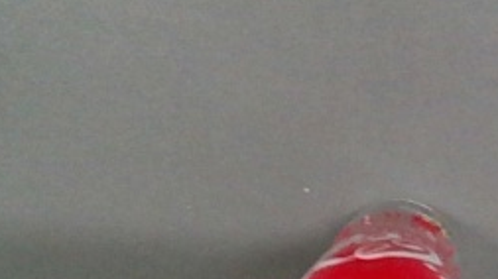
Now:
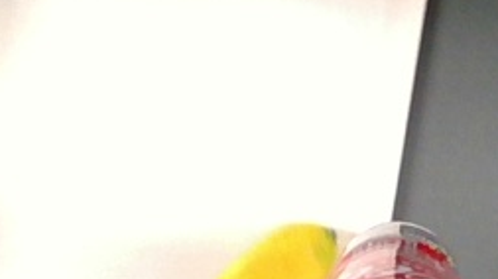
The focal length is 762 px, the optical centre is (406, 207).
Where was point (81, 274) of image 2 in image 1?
out of view
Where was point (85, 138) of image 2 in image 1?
out of view
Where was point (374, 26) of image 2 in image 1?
out of view
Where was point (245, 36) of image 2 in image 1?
out of view
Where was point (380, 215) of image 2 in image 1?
out of view
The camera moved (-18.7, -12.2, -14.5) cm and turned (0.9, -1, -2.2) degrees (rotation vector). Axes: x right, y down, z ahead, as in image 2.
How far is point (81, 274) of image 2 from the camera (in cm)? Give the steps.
In image 1: out of view, so can't triangulate
Estimated depth: about 47.0 cm
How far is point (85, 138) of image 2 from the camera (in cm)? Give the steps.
In image 1: out of view, so can't triangulate
Estimated depth: about 45.9 cm
